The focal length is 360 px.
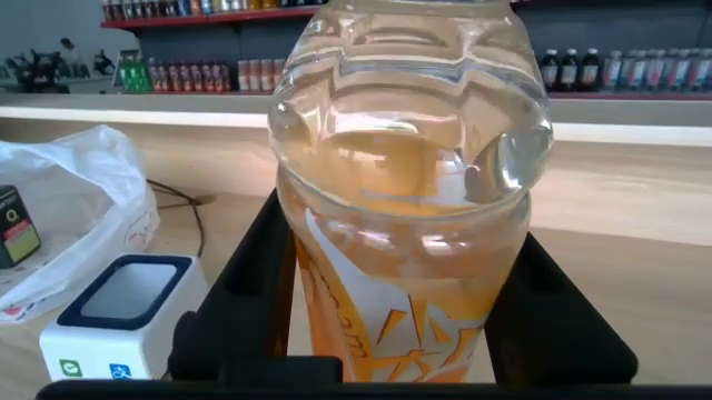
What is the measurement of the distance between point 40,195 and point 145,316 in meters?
0.417

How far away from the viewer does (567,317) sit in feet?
0.247

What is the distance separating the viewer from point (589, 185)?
0.465 meters

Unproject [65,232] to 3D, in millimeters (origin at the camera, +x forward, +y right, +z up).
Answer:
(573, -456, -53)

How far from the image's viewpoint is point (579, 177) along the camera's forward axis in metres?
0.464

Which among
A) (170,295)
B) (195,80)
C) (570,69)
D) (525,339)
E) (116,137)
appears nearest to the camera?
(525,339)

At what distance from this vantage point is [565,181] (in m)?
0.472

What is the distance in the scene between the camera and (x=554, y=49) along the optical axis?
1.689 meters

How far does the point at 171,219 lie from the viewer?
1.998 feet

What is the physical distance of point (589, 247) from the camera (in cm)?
47.1

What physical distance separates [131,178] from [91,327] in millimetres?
228

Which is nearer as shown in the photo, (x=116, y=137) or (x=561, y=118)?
(x=561, y=118)

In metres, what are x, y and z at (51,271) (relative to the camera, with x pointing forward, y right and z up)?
(0.403, -0.335, -0.080)

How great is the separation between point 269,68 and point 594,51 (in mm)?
1538

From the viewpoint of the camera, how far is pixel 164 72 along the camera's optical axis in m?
2.010

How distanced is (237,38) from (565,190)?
6.900 ft

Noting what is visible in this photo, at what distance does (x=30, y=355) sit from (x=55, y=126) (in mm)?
575

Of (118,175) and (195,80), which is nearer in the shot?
(118,175)

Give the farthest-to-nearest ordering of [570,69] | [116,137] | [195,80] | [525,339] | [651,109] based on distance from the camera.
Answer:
[195,80]
[570,69]
[116,137]
[651,109]
[525,339]

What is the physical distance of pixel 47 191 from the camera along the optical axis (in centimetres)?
57.8

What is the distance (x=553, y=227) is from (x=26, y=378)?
2.021 feet

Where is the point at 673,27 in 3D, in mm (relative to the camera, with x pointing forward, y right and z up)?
(1508, 1313, 709)
